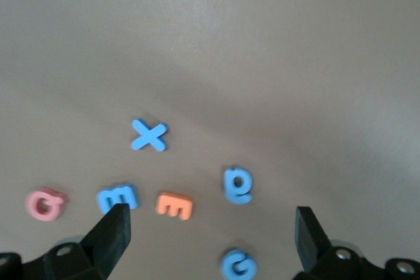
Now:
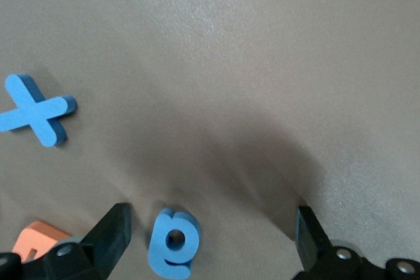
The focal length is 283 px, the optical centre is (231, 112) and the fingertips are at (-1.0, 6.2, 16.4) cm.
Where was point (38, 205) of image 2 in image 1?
[162, 183]
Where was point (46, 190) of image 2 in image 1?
[165, 174]
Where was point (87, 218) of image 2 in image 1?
[188, 185]
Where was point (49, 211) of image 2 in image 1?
[169, 184]
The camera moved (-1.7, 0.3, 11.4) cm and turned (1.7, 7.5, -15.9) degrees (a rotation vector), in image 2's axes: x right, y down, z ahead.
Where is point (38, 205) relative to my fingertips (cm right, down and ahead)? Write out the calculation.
In image 1: (162, 183)
Lens distortion: too large to triangulate
Depth by eye: about 14.6 cm
Right of the camera = (x - centre x) * depth / focal length = (38 - 231) * 14.6 / 283 = -10.0 cm
Down from the camera = (y - centre y) * depth / focal length = (205 - 112) * 14.6 / 283 = 4.8 cm
Offset = (right, down, depth) - fingertips = (-10.0, 4.8, 14.6) - (-1.0, 6.2, 16.4) = (-9.0, -1.4, -1.8) cm
Would closing now pinch that exact spot? no
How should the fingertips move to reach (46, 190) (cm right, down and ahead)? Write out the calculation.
In image 1: (165, 174)
Lens distortion: too large to triangulate
Depth by eye: about 14.5 cm
Right of the camera = (x - centre x) * depth / focal length = (46 - 231) * 14.5 / 283 = -9.5 cm
Down from the camera = (y - centre y) * depth / focal length = (190 - 112) * 14.5 / 283 = 4.0 cm
Offset = (right, down, depth) - fingertips = (-9.5, 4.0, 14.5) - (-1.0, 6.2, 16.4) = (-8.5, -2.2, -1.9) cm
Would closing now pinch that exact spot? no
